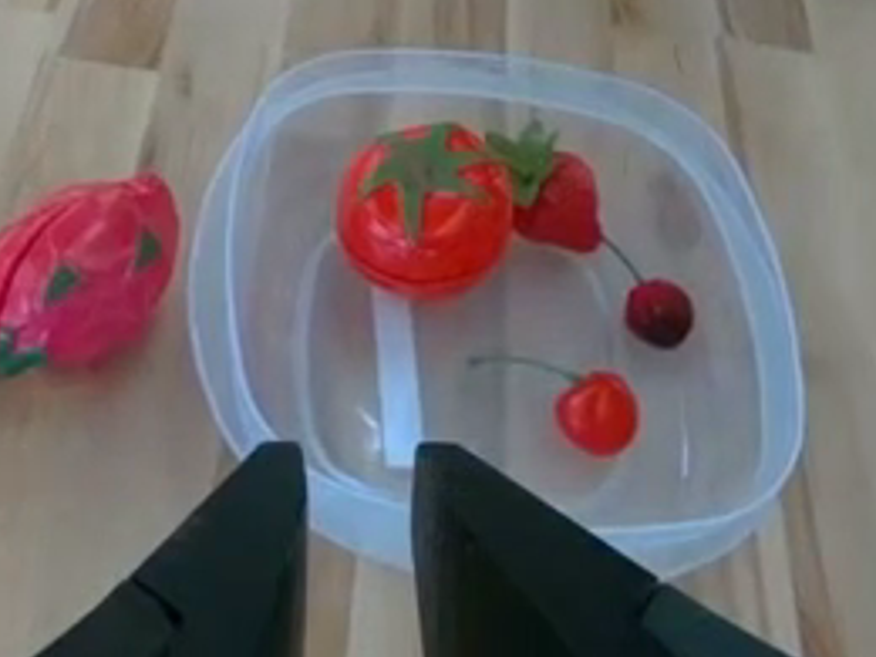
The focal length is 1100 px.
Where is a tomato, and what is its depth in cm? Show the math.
Location: (422, 197)
Opposite edges: (337, 225), (510, 200)
Size in the image = √((510 − 337)² + (225 − 200)²) = 175 px
Actual size ≈ 5.4 cm
Depth = focal length × actual size / size in the image = 1100 × 5.4 / 175 = 33.9 cm
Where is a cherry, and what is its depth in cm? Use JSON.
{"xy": [594, 405], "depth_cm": 32.8}
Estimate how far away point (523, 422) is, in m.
0.34
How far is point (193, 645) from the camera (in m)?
0.07
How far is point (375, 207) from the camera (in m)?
0.34
